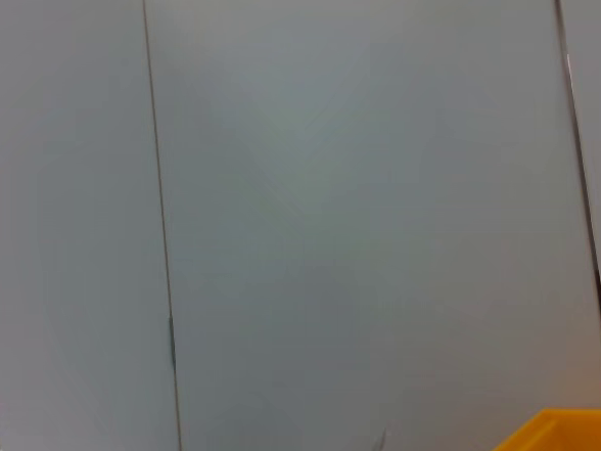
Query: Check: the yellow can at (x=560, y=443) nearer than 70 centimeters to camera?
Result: Yes
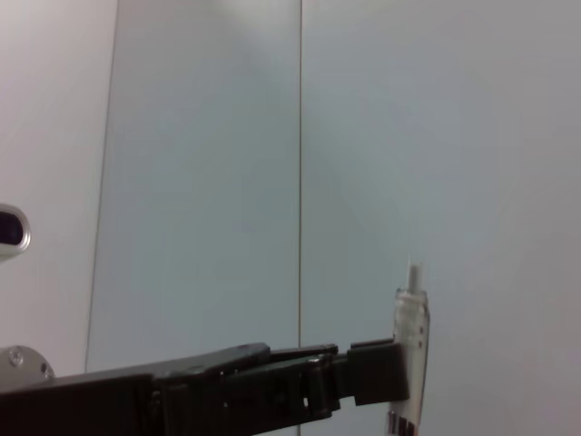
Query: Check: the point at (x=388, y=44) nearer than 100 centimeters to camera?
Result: Yes
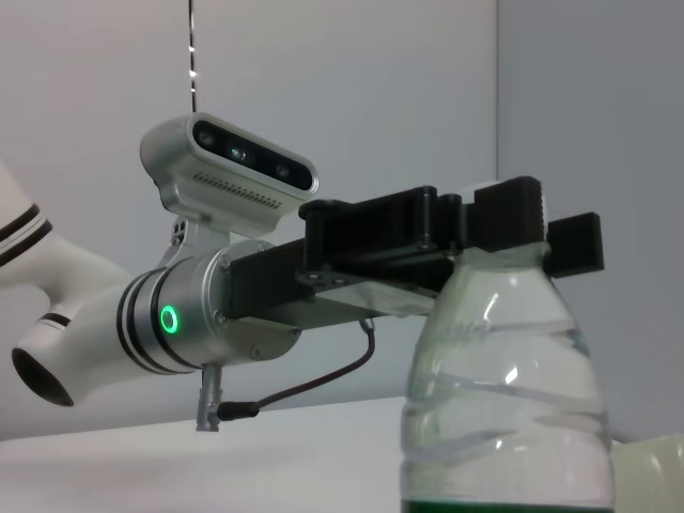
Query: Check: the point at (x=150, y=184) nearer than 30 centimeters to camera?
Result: No
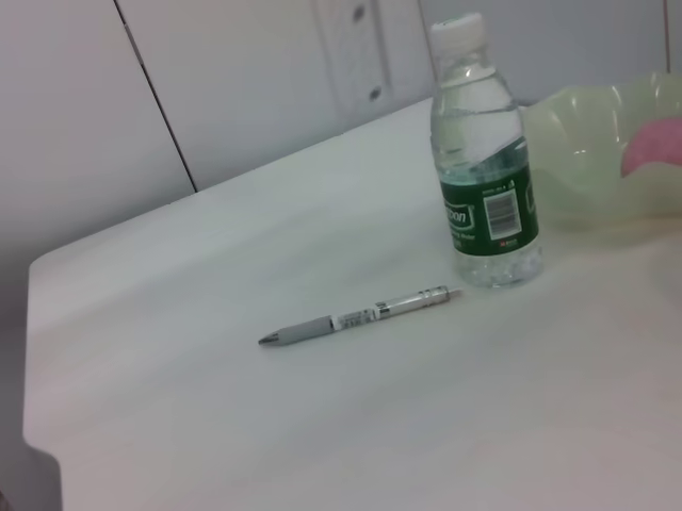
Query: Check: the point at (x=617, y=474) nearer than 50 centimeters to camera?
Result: Yes
